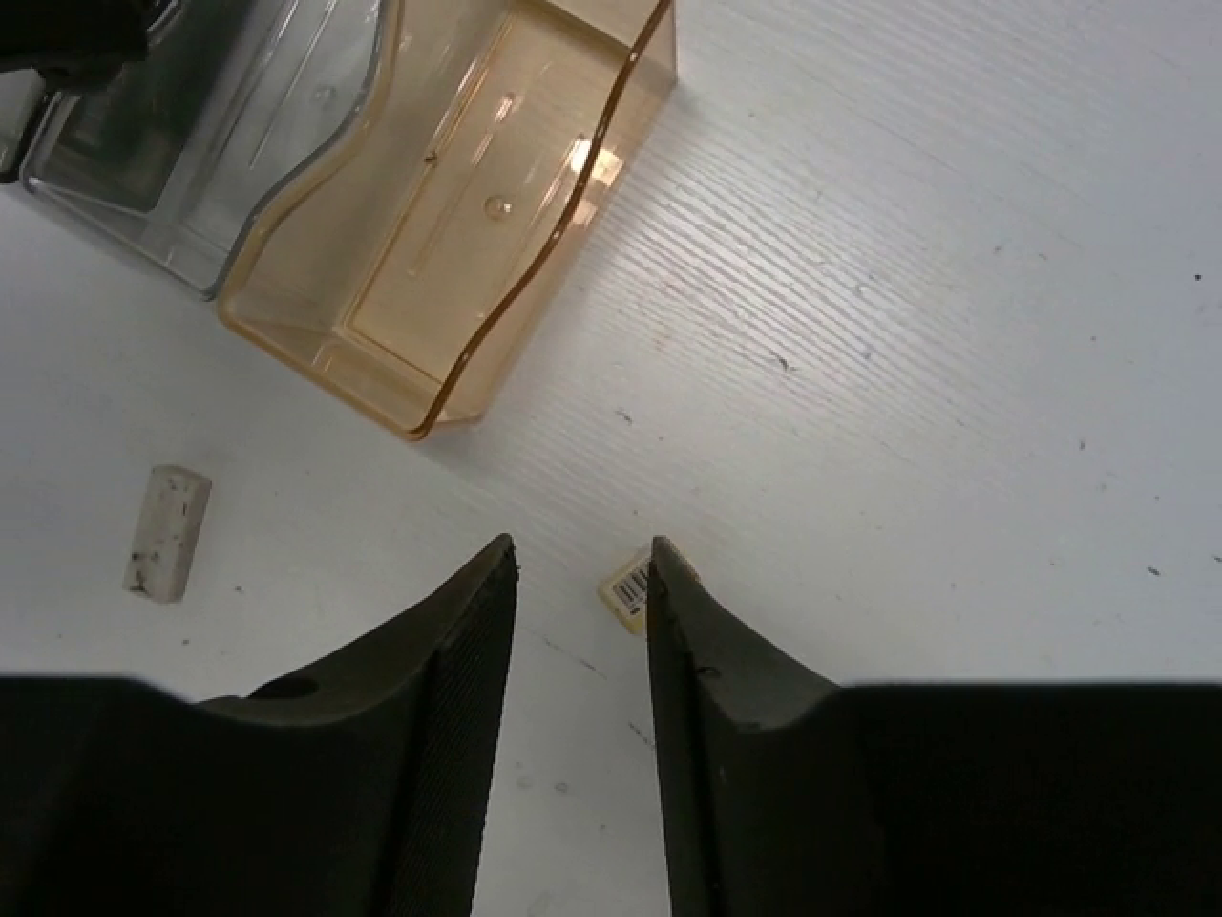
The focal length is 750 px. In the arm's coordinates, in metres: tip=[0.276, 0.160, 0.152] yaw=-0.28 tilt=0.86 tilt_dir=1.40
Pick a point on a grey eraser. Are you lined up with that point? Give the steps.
Grey eraser: pixel (176, 497)
Where the gripper would land, going straight down: (643, 500)
Error right in the picture ≈ -0.189 m
Error up in the picture ≈ -0.001 m
Picture right, in the arm's axes = (cos(yaw), sin(yaw)) = (cos(-0.28), sin(-0.28)) = (0.961, -0.276)
Picture up, in the arm's axes = (-sin(yaw), cos(yaw)) = (0.276, 0.961)
Move = error right × picture right + error up × picture up = -0.189 × (0.961, -0.276) + (-0.001) × (0.276, 0.961) = (-0.182, 0.051) m
Target = tip + move = (0.276, 0.160) + (-0.182, 0.051) = (0.094, 0.211) m
Length of the move = √((-0.182)² + 0.051²) = 0.189 m
Lined up (within 0.02 m)? 0.189 ≥ 0.02, so no
